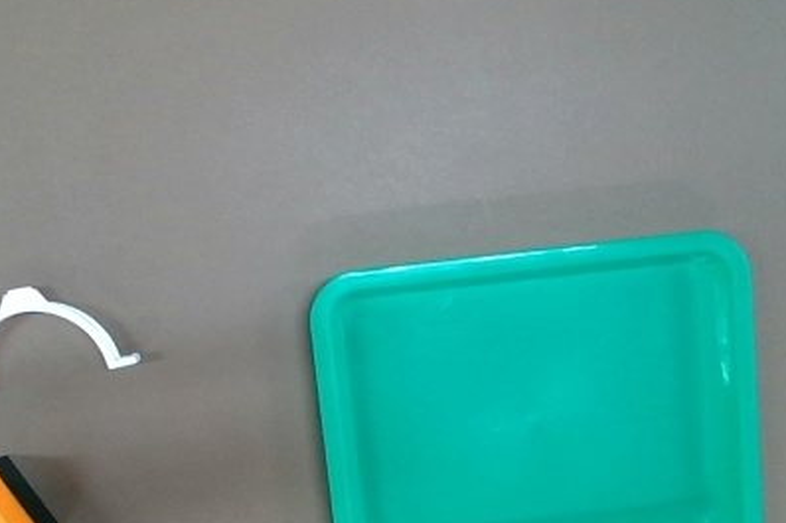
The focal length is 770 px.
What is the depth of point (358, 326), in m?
0.593
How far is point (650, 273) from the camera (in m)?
0.595
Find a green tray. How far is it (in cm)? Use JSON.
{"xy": [538, 415], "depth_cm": 60.5}
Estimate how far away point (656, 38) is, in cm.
57.4
